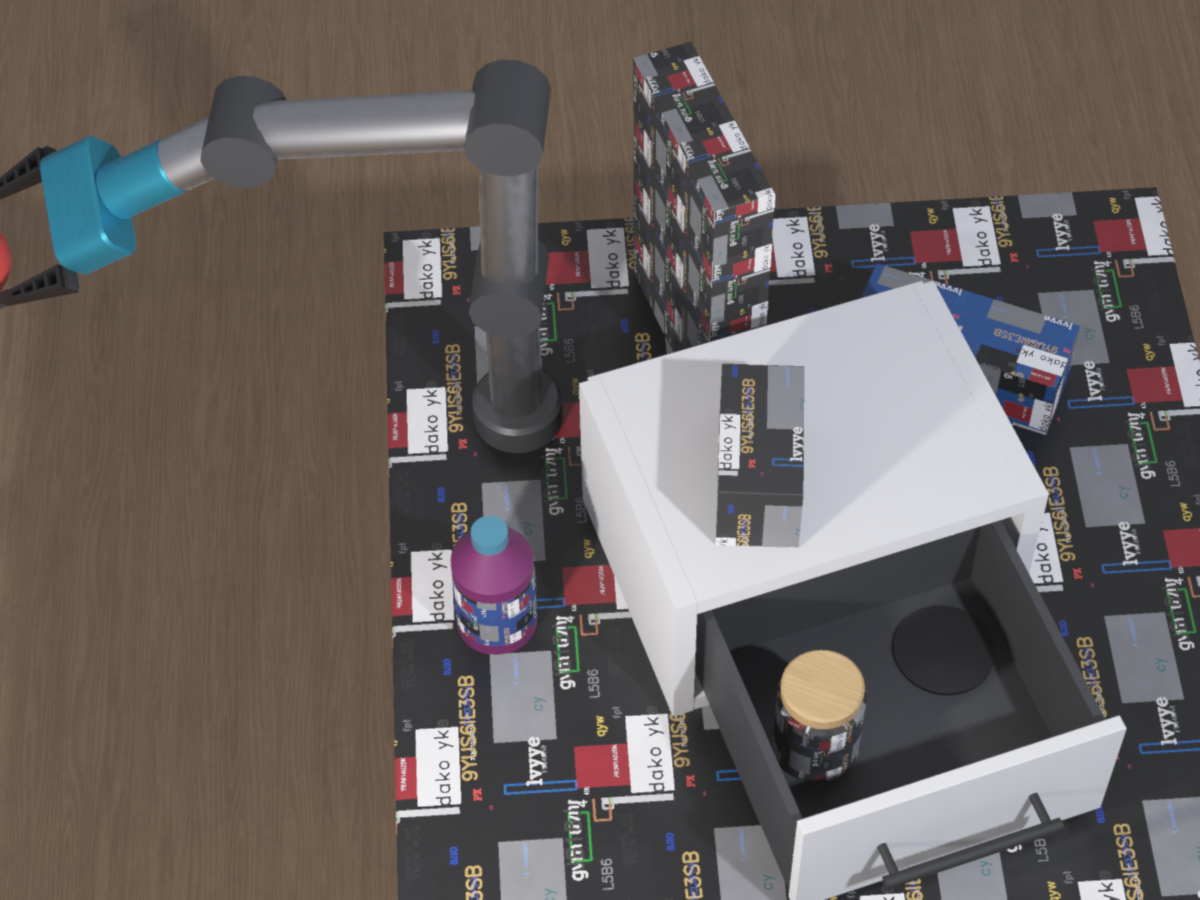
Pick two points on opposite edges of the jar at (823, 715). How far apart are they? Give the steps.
Actual span ~ 7.0 cm
Edges: (775, 711), (863, 719)
Span in pixels = sqrt((863 - 775)**2 + (719 - 711)**2) = 88 px
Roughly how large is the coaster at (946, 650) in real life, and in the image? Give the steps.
Actual span ~ 8.4 cm
Edges: (894, 644), (994, 656)
Span in pixels = sqrt((994 - 894)**2 + (656 - 644)**2) = 101 px
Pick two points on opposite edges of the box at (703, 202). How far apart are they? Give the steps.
Actual span ~ 24.3 cm
Edges: (702, 62), (705, 343)
Span in pixels = sqrt((705 - 702)**2 + (343 - 62)**2) = 281 px
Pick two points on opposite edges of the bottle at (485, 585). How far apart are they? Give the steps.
Actual span ~ 6.8 cm
Edges: (453, 589), (534, 581)
Span in pixels = sqrt((534 - 453)**2 + (589 - 581)**2) = 81 px
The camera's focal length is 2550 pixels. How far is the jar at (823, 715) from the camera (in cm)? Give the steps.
Depth = focal length * actual span / span in pixels = 2550 * 7.0 / 88 = 202.8 cm
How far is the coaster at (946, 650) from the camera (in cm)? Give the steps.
Depth = focal length * actual span / span in pixels = 2550 * 8.4 / 101 = 212.1 cm
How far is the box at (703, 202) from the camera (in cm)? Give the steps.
Depth = focal length * actual span / span in pixels = 2550 * 24.3 / 281 = 220.5 cm
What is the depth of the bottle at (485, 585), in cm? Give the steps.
Depth = focal length * actual span / span in pixels = 2550 * 6.8 / 81 = 214.1 cm
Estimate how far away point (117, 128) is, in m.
3.636
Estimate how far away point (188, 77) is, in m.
3.690
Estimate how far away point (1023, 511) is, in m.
2.056
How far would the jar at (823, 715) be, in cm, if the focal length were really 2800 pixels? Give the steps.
Depth = focal length * actual span / span in pixels = 2800 * 7.0 / 88 = 222.7 cm
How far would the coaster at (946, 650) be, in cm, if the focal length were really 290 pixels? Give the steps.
Depth = focal length * actual span / span in pixels = 290 * 8.4 / 101 = 24.1 cm
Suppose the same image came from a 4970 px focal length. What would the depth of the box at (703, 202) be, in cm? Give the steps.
Depth = focal length * actual span / span in pixels = 4970 * 24.3 / 281 = 429.8 cm
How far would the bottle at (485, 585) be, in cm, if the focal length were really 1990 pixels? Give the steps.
Depth = focal length * actual span / span in pixels = 1990 * 6.8 / 81 = 167.1 cm
